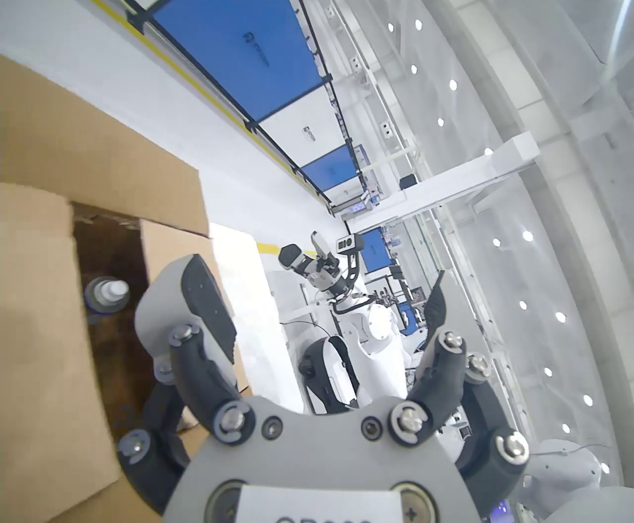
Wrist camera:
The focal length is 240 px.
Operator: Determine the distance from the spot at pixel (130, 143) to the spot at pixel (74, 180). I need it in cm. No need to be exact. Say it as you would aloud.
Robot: nine centimetres
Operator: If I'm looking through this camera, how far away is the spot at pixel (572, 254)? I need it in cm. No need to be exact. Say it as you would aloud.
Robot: four hundred sixty-two centimetres
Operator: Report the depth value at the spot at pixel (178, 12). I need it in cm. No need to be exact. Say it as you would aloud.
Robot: one hundred fifty-seven centimetres
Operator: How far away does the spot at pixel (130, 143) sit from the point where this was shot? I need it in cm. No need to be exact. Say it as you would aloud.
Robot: twenty-seven centimetres
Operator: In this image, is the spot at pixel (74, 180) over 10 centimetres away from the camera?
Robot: yes
